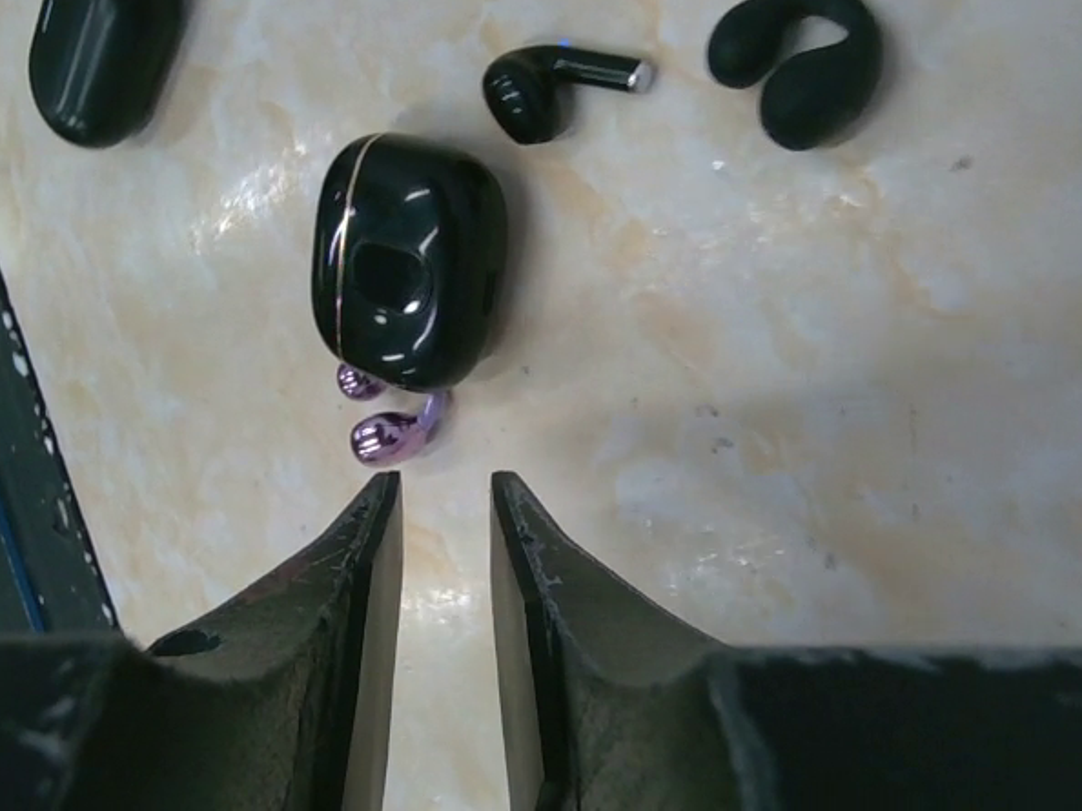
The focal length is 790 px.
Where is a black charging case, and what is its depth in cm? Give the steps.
Position in the image: (110, 17)
Edges: (39, 22), (171, 54)
Size in pixels = √((171 − 39)² + (54 − 22)²) = 136 px
True size ≈ 3.8 cm
Depth = focal length × true size ÷ size in pixels = 790 × 3.8 ÷ 136 = 22.1 cm
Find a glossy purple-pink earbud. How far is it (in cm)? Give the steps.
Position in the image: (388, 438)
Edges: (352, 451), (441, 418)
Size in pixels = √((441 − 352)² + (451 − 418)²) = 95 px
True size ≈ 2.3 cm
Depth = focal length × true size ÷ size in pixels = 790 × 2.3 ÷ 95 = 19.1 cm
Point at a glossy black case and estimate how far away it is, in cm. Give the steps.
Position in the image: (410, 254)
Edges: (382, 379), (429, 143)
Size in pixels = √((429 − 382)² + (379 − 143)²) = 241 px
True size ≈ 5.0 cm
Depth = focal length × true size ÷ size in pixels = 790 × 5.0 ÷ 241 = 16.4 cm
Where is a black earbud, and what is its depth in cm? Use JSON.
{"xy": [816, 92], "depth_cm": 11.8}
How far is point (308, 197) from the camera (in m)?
0.203
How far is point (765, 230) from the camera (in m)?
0.138
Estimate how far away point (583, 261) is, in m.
0.160
